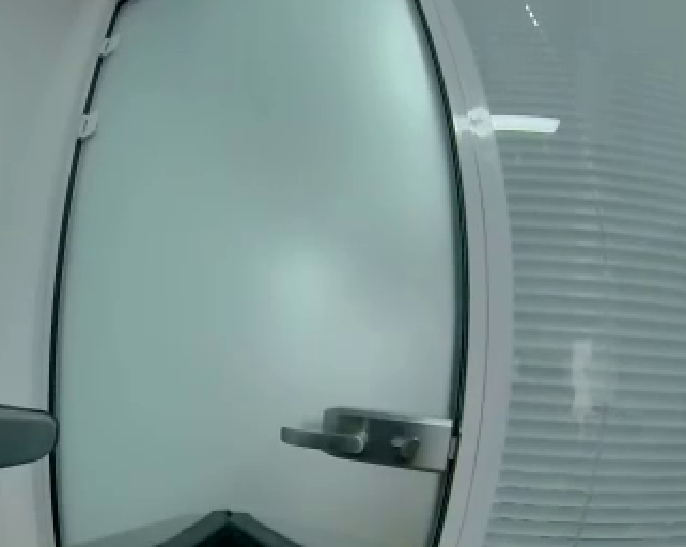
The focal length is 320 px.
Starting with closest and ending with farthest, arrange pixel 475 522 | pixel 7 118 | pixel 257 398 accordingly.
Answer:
pixel 475 522 < pixel 257 398 < pixel 7 118

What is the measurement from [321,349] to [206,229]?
290mm

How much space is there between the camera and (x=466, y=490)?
347 mm

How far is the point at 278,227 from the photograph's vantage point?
50.8 cm

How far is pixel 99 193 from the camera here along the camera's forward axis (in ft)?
2.06

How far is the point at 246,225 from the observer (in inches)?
20.48

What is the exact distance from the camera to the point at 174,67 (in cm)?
67.0

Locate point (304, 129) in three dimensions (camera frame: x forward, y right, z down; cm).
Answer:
(54.4, -5.3, -23.9)

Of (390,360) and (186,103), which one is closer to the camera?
(390,360)

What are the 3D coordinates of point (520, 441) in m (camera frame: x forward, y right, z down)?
(0.359, 0.227, 0.184)

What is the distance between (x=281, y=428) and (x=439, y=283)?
0.962ft

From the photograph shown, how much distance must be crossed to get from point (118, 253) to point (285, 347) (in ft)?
1.38

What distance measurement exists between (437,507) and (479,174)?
0.44 m

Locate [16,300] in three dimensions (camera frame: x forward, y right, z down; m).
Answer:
(0.532, -0.777, 0.012)

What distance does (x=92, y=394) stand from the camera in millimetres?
498

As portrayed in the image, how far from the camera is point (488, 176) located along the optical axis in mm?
454

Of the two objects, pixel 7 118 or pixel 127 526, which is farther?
pixel 7 118

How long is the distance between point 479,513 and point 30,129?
4.258 feet

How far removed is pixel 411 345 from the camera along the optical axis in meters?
0.42

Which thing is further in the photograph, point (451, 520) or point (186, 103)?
point (186, 103)

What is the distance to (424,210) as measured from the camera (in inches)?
18.45

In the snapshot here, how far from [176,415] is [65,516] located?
0.50m

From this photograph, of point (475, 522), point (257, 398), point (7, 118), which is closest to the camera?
point (475, 522)
